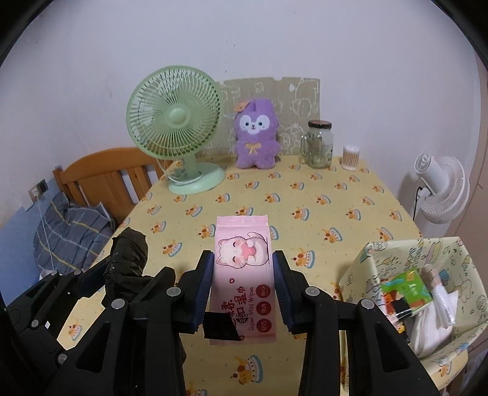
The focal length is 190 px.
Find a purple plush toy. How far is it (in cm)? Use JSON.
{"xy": [256, 124], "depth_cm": 51.2}
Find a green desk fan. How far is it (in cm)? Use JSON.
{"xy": [175, 107], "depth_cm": 32.1}
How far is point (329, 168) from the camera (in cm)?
53.3
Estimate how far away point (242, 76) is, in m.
0.49
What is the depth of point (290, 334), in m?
0.19
